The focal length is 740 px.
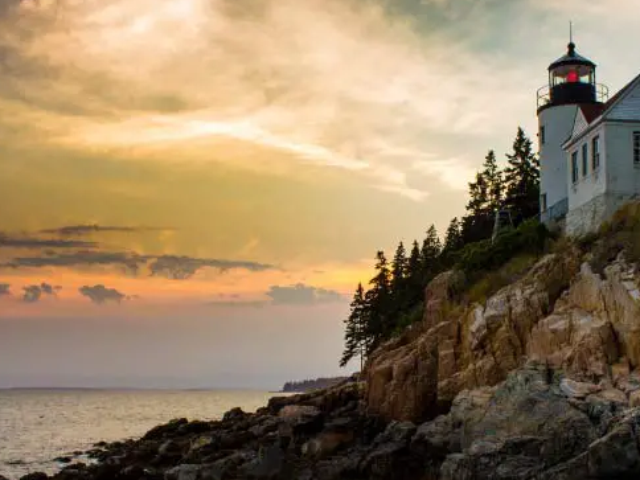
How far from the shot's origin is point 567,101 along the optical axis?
3919 centimetres

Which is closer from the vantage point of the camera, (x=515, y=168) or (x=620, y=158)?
(x=620, y=158)

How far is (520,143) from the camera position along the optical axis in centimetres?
6199

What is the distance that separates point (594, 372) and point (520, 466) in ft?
22.5

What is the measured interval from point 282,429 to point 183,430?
628 inches

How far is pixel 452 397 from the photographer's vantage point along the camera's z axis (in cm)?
2939

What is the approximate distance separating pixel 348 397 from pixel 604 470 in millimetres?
22079

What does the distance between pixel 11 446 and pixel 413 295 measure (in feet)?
104

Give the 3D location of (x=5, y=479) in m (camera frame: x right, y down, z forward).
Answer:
(-14.63, 11.21, 35.27)

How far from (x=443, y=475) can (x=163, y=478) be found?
600 inches

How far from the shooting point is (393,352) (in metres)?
35.7

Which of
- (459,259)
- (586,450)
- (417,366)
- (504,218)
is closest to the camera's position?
(586,450)

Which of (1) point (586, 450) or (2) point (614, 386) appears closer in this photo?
(1) point (586, 450)

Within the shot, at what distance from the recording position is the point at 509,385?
80.1 ft

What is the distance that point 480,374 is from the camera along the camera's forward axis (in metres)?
28.2

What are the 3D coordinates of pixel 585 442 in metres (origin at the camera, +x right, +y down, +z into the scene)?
(7.02, 5.36, 18.84)

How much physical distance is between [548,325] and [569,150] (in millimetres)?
12953

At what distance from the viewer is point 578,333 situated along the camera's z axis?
24.5m

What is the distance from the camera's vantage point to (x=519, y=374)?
24582mm

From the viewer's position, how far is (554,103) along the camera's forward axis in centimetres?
3958

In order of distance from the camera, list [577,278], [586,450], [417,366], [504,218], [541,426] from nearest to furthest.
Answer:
[586,450] < [541,426] < [577,278] < [417,366] < [504,218]

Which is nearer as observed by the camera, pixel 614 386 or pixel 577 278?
pixel 614 386

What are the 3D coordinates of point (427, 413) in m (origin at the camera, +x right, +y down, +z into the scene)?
(4.60, 7.38, 30.85)
